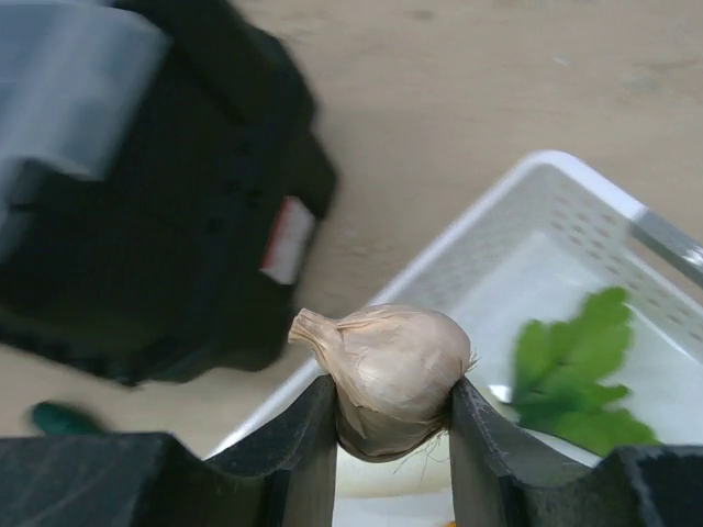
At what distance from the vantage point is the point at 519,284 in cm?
31.1

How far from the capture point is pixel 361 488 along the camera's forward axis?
0.265 meters

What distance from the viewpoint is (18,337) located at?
287mm

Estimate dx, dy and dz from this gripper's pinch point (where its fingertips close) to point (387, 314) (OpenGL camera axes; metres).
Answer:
(-0.002, 0.022, 0.000)

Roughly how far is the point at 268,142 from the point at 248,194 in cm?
3.2

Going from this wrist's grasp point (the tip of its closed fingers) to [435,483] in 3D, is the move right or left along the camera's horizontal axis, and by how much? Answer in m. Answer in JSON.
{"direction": "right", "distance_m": 0.032}

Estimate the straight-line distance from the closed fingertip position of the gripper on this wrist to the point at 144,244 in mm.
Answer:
134

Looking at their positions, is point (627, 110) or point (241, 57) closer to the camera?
point (241, 57)

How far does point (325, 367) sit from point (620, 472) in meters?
0.111

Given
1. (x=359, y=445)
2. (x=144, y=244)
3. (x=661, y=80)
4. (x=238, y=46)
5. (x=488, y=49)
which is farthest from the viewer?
(x=488, y=49)

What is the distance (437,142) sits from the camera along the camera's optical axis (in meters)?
0.373

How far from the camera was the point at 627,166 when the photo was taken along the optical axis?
1.035 ft

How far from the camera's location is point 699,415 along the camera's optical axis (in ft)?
0.817

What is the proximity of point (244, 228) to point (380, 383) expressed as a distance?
16.0cm

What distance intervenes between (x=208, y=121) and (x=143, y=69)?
0.040 meters

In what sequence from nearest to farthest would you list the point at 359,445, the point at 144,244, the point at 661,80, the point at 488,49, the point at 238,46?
1. the point at 359,445
2. the point at 144,244
3. the point at 238,46
4. the point at 661,80
5. the point at 488,49

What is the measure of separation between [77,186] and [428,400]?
0.153 metres

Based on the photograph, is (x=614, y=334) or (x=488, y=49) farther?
(x=488, y=49)

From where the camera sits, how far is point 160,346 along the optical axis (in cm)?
24.5

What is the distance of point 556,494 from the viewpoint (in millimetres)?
46

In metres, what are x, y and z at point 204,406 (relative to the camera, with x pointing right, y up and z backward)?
(-0.107, -0.106, -0.363)

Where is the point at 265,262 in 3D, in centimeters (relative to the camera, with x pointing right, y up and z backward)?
(-4.9, 0.0, -28.2)

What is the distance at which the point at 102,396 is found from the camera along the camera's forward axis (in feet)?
1.297

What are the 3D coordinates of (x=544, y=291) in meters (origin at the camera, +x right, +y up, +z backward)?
(0.128, -0.019, -0.305)

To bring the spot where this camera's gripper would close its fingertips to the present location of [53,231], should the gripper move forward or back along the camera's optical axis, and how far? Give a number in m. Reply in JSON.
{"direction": "forward", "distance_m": 0.041}

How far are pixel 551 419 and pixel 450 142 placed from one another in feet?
0.714
